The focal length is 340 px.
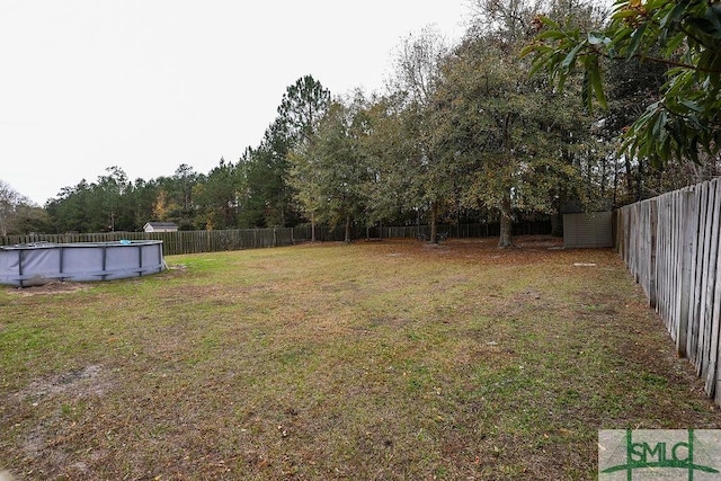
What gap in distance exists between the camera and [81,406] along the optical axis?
2.62 m

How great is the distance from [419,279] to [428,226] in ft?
60.3

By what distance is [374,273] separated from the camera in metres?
9.34

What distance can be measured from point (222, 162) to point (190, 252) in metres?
24.9

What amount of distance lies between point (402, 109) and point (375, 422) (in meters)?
14.8

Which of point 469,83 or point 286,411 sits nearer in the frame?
point 286,411

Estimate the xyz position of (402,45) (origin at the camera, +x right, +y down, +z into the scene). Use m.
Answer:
(2.02, -9.32, 16.20)

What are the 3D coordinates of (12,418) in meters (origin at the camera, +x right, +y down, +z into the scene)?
(-2.50, 1.28, 2.44)

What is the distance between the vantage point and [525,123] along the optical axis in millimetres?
11555

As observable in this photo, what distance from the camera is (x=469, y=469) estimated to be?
5.95 ft

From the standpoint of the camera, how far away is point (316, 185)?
20.6 meters

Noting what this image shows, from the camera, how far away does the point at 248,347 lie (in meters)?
3.81

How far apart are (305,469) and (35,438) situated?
1844mm

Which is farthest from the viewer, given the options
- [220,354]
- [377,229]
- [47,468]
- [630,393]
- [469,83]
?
[377,229]

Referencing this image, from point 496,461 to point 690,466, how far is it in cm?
97

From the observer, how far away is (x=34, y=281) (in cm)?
785

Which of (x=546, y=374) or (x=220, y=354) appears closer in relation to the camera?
(x=546, y=374)

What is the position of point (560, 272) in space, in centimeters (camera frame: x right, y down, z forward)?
(478, 75, 810)

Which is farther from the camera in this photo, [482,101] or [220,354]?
[482,101]

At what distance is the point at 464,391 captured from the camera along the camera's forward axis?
8.71 ft

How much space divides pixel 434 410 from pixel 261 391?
138 cm

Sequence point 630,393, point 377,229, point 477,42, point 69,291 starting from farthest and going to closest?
point 377,229
point 477,42
point 69,291
point 630,393

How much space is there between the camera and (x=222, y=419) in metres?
2.37
